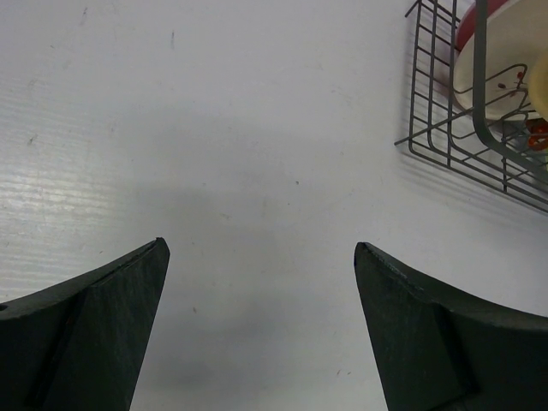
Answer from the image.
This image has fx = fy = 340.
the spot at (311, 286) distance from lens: 306 mm
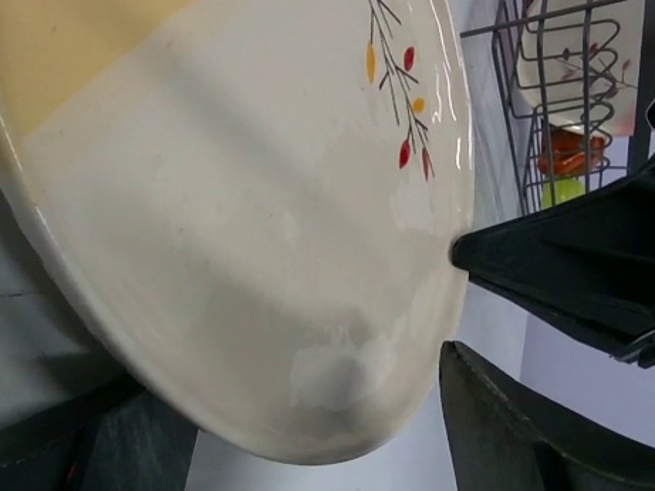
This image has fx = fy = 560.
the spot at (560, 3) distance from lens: 434 mm
